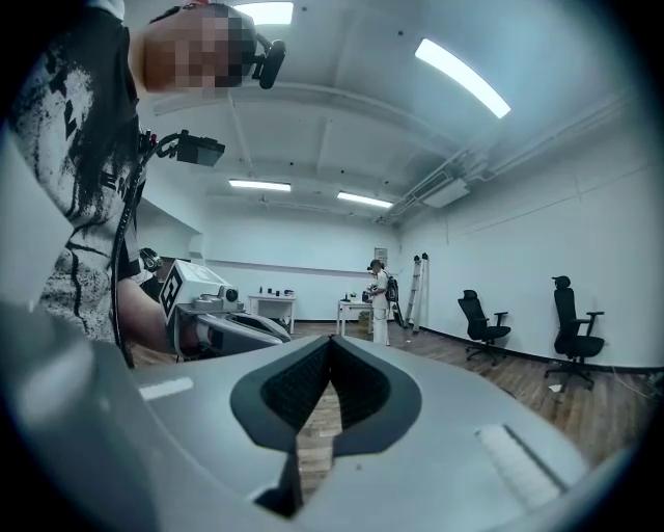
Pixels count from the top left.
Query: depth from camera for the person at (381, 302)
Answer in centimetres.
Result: 247.8 centimetres.
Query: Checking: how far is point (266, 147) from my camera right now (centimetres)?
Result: 242.2 centimetres.
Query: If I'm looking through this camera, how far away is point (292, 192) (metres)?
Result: 3.774 metres.
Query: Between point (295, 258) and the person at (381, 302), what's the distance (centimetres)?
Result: 245.7 centimetres.
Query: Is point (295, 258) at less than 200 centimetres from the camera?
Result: No.
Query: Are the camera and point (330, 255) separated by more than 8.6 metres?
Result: No.
